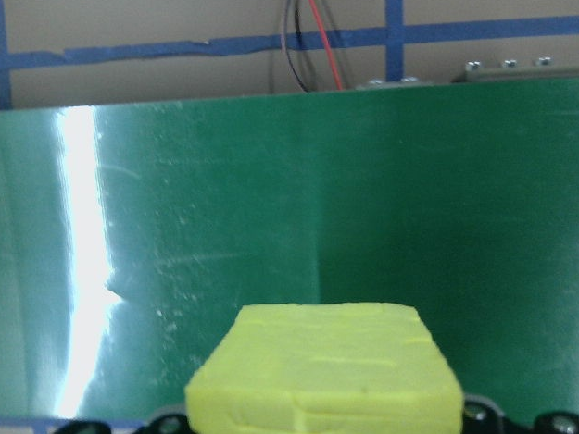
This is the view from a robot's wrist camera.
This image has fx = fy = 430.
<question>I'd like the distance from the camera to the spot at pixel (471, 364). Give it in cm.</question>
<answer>19.4 cm</answer>
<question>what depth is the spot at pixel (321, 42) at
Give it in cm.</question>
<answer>24.7 cm</answer>
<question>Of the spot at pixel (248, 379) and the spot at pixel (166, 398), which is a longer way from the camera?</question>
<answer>the spot at pixel (166, 398)</answer>
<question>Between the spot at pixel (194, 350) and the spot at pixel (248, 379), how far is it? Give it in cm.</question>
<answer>9.9 cm</answer>
